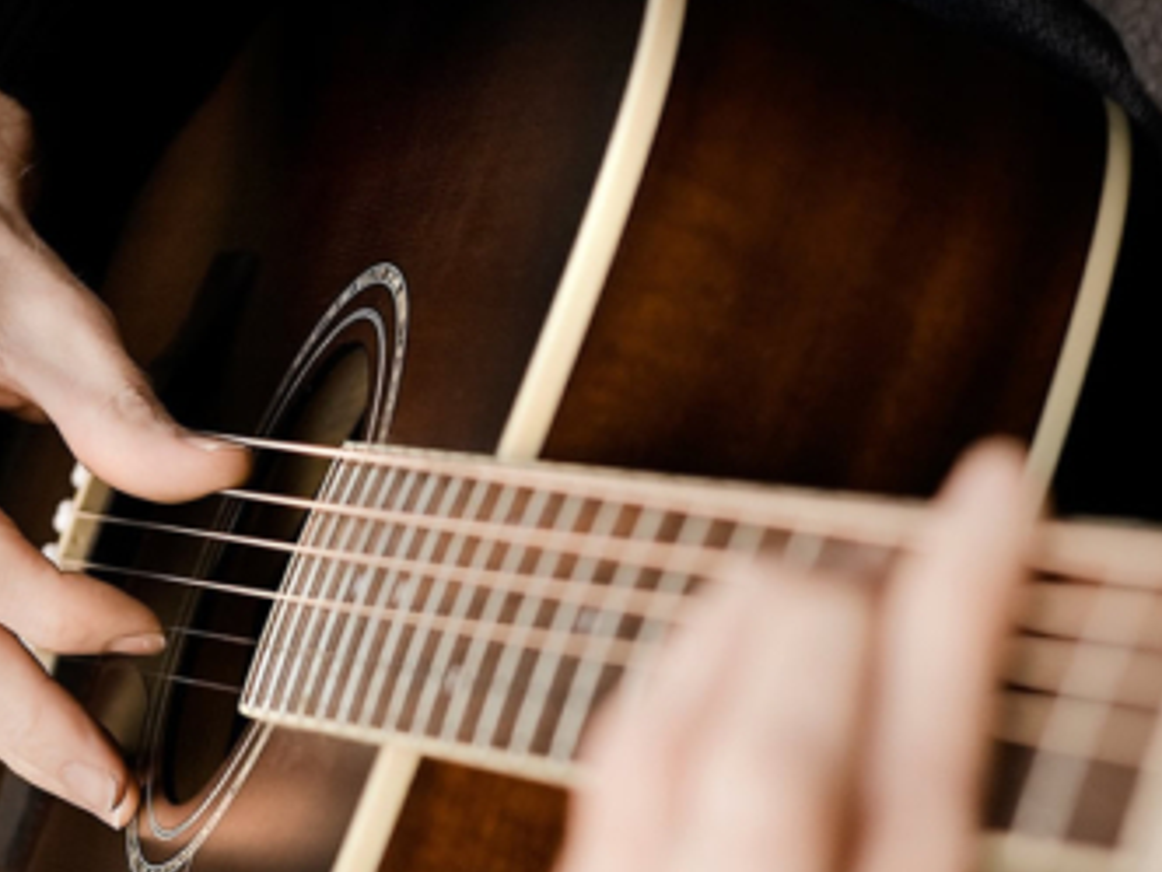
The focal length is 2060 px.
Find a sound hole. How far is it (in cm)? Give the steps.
Location: (250, 579)
Endpoints: (166, 796), (351, 344)
Span in pixels = √((351 - 166)² + (796 - 344)²) = 488 px
Physical span ≈ 10.2 cm
Depth = focal length × physical span / span in pixels = 2060 × 10.2 / 488 = 43.1 cm
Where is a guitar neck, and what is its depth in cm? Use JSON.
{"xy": [631, 555], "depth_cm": 29.5}
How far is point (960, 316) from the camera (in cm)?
35.8
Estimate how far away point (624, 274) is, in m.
0.345
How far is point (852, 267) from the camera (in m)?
0.356
